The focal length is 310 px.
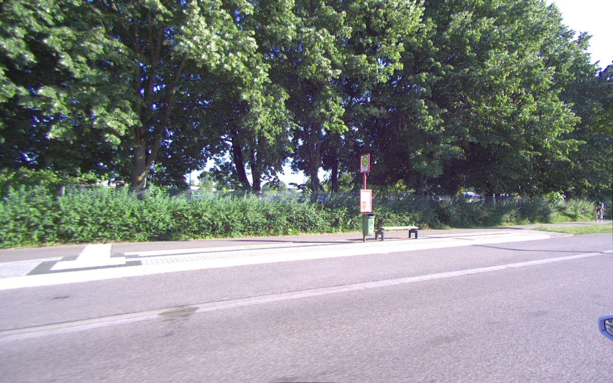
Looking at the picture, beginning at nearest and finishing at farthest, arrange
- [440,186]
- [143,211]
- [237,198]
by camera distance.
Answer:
[143,211], [237,198], [440,186]

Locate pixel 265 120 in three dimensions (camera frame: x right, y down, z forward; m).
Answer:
(-1.59, -2.59, 11.60)

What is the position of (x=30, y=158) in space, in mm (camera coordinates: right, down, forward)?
(-10634, -1298, 12024)

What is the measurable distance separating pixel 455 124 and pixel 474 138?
1316mm

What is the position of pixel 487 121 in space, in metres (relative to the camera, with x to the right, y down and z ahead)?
(9.02, -3.53, 15.86)

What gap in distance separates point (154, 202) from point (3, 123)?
17.6 ft

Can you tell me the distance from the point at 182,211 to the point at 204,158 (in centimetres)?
424

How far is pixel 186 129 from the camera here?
1342 centimetres

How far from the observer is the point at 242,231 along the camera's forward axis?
1220cm

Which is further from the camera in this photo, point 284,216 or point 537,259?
point 284,216

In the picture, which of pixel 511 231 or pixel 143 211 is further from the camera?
pixel 511 231

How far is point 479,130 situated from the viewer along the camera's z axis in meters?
16.0

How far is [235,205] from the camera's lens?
40.0 feet

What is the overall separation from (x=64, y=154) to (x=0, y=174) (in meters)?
3.72

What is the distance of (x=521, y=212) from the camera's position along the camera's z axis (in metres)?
23.3

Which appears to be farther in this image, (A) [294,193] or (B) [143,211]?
(A) [294,193]

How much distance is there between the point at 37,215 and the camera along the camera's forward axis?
9.05 meters

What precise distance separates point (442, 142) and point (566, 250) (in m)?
7.61

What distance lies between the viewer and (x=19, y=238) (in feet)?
29.2

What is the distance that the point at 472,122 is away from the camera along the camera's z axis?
641 inches

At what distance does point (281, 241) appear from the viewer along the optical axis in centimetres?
1036

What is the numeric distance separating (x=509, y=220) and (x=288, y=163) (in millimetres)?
18350

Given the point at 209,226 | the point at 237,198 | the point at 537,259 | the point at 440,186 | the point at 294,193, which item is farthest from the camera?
the point at 440,186
